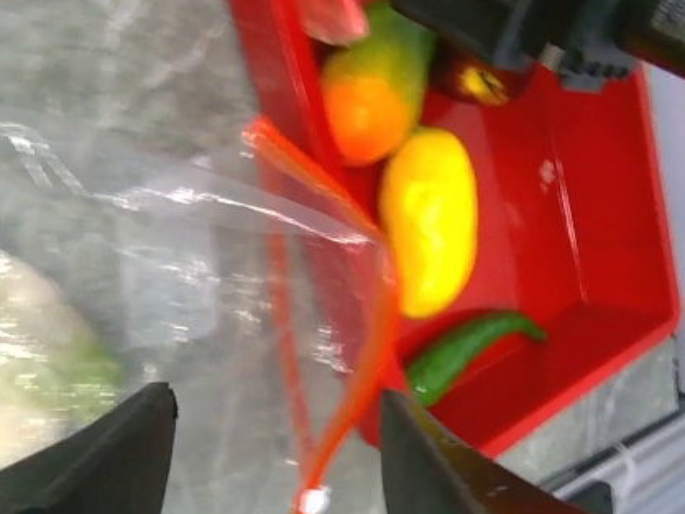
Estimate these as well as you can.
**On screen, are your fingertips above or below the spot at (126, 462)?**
above

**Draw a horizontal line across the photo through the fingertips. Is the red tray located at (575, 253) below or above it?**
above

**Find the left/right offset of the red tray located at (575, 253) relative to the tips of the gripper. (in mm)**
221 to the right

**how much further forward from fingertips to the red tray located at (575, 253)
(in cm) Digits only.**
29.0

